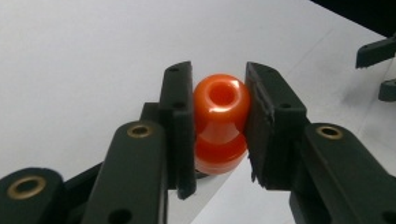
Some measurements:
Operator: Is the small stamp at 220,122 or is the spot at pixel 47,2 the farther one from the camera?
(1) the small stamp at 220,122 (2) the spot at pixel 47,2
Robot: (2) the spot at pixel 47,2
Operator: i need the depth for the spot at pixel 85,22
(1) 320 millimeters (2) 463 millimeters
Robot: (1) 320 millimeters
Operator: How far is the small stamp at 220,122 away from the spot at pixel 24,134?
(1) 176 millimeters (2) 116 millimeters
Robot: (1) 176 millimeters
